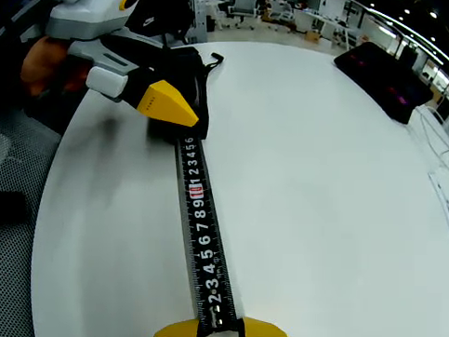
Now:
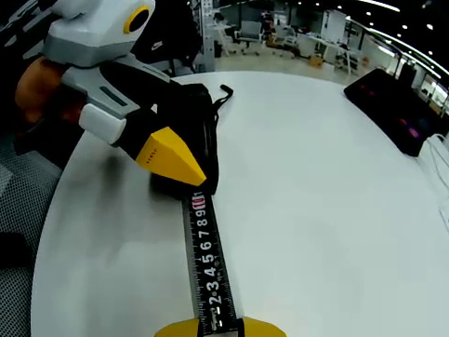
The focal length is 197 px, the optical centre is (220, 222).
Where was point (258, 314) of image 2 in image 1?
[247, 243]
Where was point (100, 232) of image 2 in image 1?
[99, 181]
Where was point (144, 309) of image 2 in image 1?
[139, 243]
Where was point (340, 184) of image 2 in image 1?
[325, 136]
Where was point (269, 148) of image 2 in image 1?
[256, 104]
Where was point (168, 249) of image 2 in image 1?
[162, 188]
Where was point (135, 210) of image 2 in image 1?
[132, 159]
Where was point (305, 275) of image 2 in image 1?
[291, 209]
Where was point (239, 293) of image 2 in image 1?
[228, 223]
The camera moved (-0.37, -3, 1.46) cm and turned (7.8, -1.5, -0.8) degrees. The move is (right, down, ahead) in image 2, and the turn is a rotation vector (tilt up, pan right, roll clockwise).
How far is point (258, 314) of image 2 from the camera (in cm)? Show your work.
Match in image 1: (247, 243)
Lens distortion: too large to triangulate
Depth by eye ≈ 12.9 cm
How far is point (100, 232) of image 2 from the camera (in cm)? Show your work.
Match in image 1: (99, 181)
Lens distortion: too large to triangulate
Depth by eye ≈ 16.9 cm
